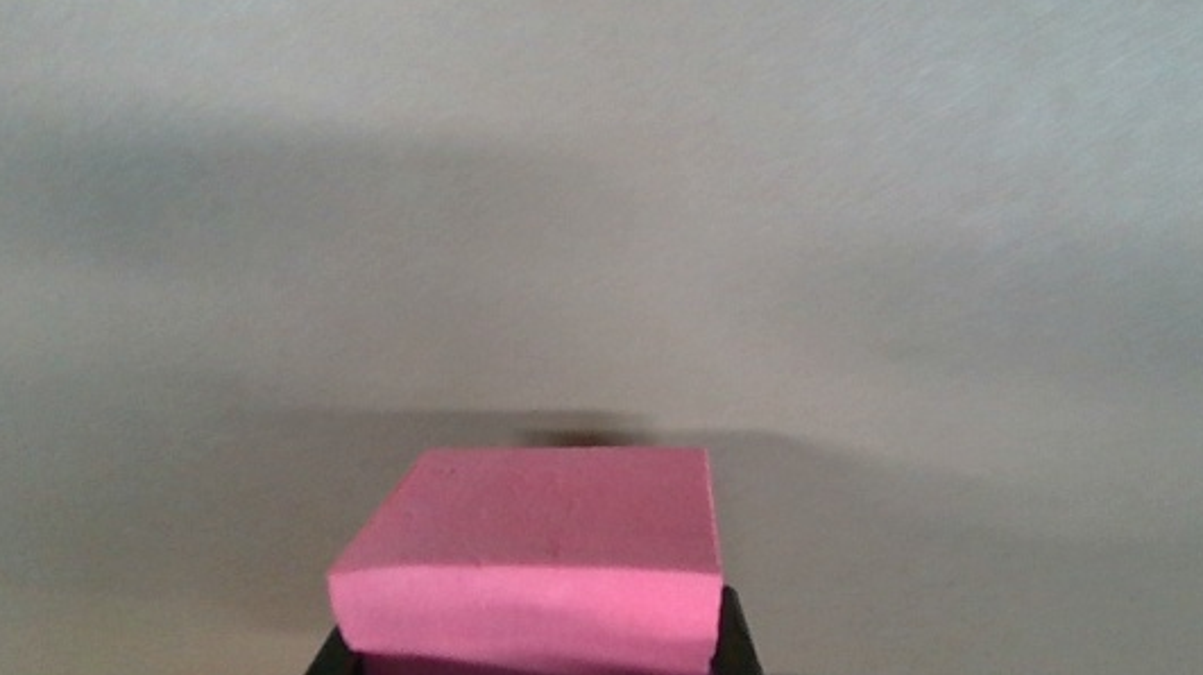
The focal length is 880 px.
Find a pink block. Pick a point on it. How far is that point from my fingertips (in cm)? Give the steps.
Where the fingertips would meet: at (545, 624), depth: about 16.4 cm
Pink block: at (524, 596), depth: about 12.5 cm
Forward = object depth - fingertip depth = 12.5 - 16.4 = -3.9 cm
Right of the fingertips: about 0.0 cm
Down from the fingertips: about -1.8 cm
Distance = sqrt(forward^2 + right^2 + down^2) = sqrt((-3.9)^2 + 0.0^2 + (-1.8)^2) = 4.3 cm
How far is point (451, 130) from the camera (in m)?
0.205
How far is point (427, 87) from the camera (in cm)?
20.3
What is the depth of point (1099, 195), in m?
0.199
